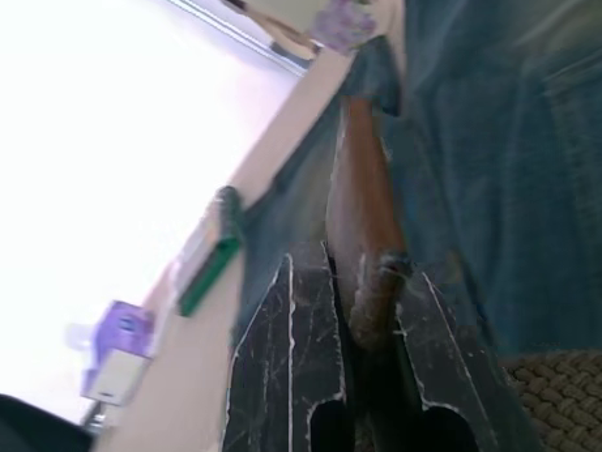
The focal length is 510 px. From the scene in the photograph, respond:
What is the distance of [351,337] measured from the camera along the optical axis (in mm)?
68

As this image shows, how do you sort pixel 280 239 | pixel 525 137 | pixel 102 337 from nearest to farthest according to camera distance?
pixel 525 137 → pixel 280 239 → pixel 102 337

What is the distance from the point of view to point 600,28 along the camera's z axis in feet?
0.824

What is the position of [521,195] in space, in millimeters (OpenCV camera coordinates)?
(109, -15, 250)

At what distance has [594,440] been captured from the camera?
89 mm

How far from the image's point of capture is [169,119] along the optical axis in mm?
905

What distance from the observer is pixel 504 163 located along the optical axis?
0.266 m

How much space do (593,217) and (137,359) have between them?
67.6 cm

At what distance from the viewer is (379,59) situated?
1.447 ft

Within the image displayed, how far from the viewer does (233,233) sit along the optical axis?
0.630 meters

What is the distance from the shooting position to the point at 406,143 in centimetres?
34.3

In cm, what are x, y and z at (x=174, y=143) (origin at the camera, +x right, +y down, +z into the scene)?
(-23.1, -15.1, 93.4)

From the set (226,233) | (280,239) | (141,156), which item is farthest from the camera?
(141,156)

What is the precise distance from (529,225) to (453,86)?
0.402 feet

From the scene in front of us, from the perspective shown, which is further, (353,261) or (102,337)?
(102,337)

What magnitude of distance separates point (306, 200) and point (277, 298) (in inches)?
16.33

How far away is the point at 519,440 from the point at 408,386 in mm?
13

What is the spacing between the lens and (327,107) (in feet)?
1.700

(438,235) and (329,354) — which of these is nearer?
(329,354)

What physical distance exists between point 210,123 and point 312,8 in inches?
18.98

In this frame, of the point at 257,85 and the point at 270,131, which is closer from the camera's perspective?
the point at 270,131

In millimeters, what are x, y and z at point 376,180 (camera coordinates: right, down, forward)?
(10, -6, 68)

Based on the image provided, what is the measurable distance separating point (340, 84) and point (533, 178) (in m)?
0.300
